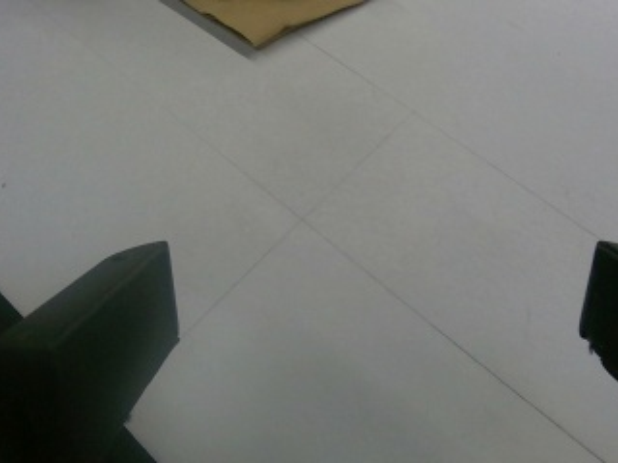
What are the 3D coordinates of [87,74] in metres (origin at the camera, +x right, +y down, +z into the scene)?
(-0.118, -0.084, 0.232)

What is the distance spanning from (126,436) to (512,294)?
0.17 meters

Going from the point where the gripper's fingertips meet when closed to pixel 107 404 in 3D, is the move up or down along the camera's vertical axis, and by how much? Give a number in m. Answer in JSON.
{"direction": "down", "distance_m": 0.021}

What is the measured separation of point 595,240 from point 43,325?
22.9cm

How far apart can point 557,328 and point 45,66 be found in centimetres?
29.0

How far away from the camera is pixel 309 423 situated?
162 millimetres

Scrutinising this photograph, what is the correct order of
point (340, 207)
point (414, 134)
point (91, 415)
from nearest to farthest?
point (91, 415) < point (340, 207) < point (414, 134)

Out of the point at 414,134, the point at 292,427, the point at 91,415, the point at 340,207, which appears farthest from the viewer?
the point at 414,134

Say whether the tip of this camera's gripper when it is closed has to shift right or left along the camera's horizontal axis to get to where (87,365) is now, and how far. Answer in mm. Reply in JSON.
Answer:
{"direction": "left", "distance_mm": 50}

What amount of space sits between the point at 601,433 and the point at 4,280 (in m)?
0.25

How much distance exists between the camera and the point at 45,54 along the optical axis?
0.776ft

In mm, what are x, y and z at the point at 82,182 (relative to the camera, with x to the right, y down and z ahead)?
(-106, -23, 204)

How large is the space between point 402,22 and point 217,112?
13.4 centimetres

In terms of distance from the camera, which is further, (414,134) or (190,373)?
(414,134)

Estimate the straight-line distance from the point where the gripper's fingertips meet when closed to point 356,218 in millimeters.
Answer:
91

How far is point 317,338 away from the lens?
6.93 inches

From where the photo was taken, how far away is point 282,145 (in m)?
0.22

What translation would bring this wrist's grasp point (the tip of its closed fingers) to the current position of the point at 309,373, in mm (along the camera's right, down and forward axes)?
(-16, 51, 59)

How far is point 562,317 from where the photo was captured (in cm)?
18.3

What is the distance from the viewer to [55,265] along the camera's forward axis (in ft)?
0.61

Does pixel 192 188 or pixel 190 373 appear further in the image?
pixel 192 188

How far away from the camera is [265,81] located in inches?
9.26

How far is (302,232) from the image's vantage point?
19.7 cm

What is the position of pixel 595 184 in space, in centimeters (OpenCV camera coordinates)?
(15.5, -2.6, 21.5)

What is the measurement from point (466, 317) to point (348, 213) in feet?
0.24

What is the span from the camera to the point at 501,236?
200 mm
